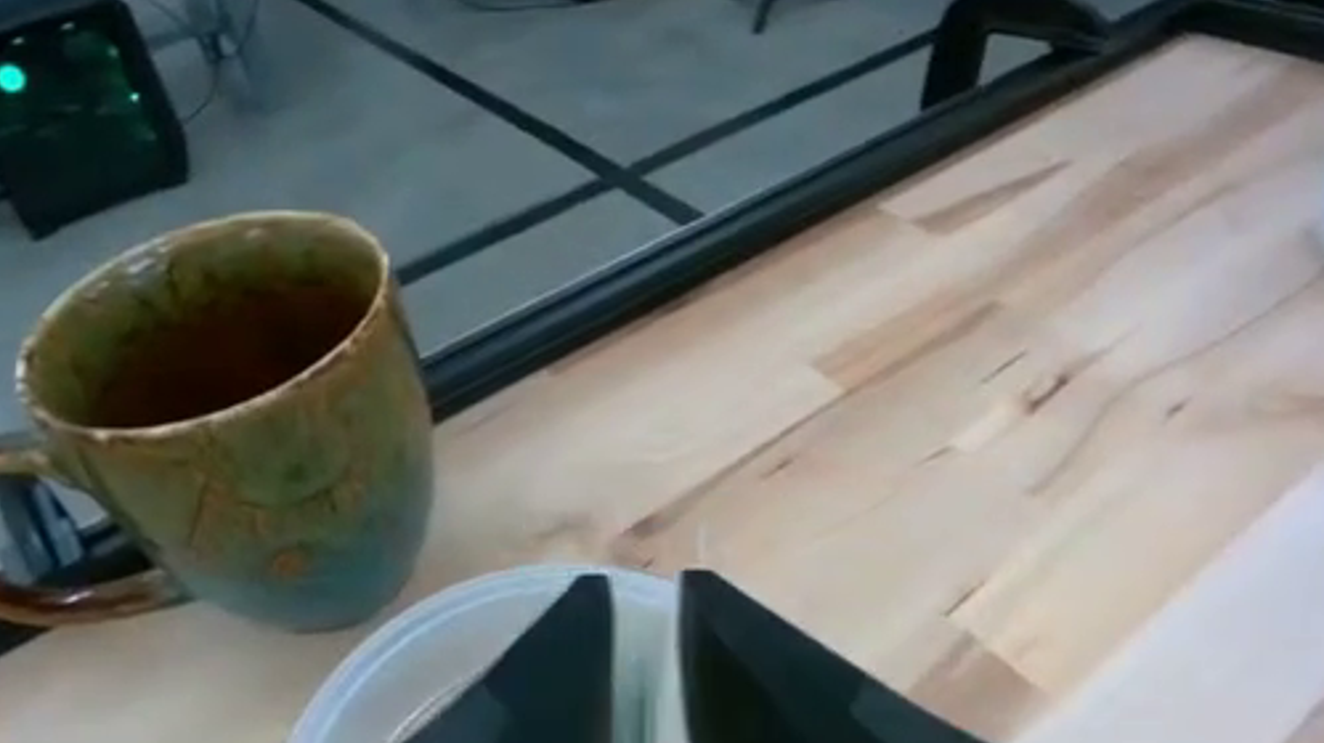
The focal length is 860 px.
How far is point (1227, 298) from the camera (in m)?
0.363
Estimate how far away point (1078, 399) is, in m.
0.331
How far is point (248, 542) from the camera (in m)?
0.224
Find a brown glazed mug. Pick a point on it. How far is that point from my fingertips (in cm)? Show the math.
Where the fingertips would meet: at (654, 613), depth ≈ 11.0 cm
Brown glazed mug: at (216, 375), depth ≈ 27.8 cm
Forward = object depth - fingertip depth = 27.8 - 11.0 = 16.8 cm
Right of the fingertips ≈ -12.7 cm
Down from the fingertips ≈ -4.7 cm
Distance = √(forward² + right² + down²) = √(16.8² + (-12.7)² + (-4.7)²) = 21.6 cm
